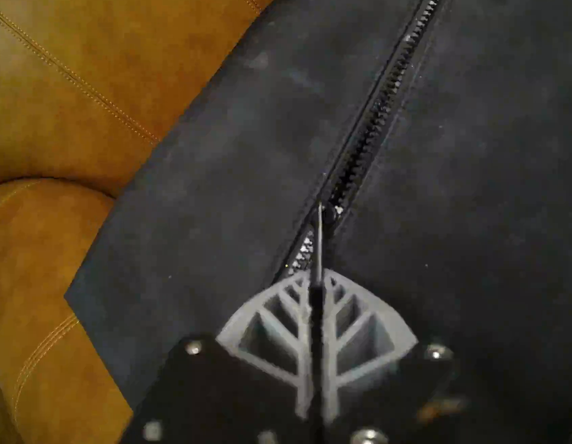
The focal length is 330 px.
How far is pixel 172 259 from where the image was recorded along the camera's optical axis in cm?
13.3

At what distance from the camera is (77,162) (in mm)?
476

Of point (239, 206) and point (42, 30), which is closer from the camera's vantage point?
point (239, 206)

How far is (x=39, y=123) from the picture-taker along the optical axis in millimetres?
427

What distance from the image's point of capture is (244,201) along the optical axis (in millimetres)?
130

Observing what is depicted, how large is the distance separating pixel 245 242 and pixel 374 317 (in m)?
0.054

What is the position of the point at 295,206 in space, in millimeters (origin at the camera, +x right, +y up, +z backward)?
(4, 5, -122)

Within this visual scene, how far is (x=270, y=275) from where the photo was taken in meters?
0.117

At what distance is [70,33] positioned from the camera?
0.403 m

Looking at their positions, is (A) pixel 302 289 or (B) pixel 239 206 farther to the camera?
(B) pixel 239 206

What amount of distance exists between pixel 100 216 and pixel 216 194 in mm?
368

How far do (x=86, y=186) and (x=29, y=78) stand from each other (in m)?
0.177

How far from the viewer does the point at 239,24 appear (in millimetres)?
512

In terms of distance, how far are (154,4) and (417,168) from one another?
0.500 meters

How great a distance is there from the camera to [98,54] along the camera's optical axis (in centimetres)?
42.8

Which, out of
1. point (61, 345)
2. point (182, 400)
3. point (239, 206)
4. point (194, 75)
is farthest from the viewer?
point (194, 75)

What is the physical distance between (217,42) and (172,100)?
0.119 metres

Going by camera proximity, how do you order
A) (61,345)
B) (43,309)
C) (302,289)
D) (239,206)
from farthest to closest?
(43,309) > (61,345) > (239,206) > (302,289)

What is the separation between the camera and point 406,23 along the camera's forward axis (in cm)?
12.5

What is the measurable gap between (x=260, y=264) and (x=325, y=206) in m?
0.032

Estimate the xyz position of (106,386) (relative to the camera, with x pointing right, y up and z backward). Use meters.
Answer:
(-0.147, -0.135, -0.262)

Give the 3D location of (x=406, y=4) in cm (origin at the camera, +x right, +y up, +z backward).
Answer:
(5.2, 9.4, -12.7)

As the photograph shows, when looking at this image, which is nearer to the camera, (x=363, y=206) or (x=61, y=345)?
(x=363, y=206)
